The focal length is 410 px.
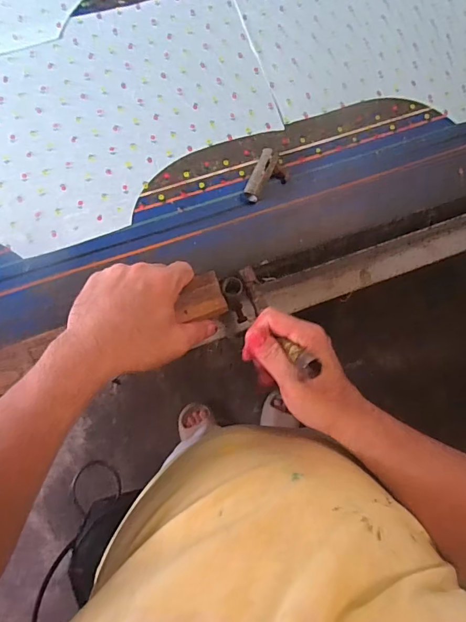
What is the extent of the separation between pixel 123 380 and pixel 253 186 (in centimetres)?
104.7

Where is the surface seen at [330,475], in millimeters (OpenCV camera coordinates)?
(85, 143, 356)

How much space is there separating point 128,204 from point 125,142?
7.7 centimetres

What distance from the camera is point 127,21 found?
515mm

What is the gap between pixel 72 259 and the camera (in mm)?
473

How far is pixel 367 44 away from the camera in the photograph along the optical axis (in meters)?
0.54

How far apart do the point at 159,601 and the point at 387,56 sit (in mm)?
635

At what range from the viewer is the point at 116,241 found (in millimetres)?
480

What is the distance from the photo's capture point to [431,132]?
0.53m

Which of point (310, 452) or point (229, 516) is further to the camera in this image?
point (310, 452)

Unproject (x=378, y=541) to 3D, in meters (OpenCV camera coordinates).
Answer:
(0.110, 0.174, 0.309)

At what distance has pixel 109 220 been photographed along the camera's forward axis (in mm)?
480

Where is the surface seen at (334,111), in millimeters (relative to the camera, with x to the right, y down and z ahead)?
(128, -253, 518)

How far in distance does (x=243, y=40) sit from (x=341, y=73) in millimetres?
133

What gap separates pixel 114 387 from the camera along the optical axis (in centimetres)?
137.0

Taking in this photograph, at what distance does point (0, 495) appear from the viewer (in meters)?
0.31

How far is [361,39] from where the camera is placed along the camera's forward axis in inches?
21.10

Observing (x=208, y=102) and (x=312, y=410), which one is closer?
(x=312, y=410)

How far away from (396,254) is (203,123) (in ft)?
0.94

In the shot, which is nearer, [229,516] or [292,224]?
[229,516]

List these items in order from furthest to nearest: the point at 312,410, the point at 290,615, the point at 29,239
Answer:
the point at 29,239, the point at 312,410, the point at 290,615

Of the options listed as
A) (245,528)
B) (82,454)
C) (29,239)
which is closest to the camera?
(245,528)

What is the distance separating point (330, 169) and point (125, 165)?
25.0 cm
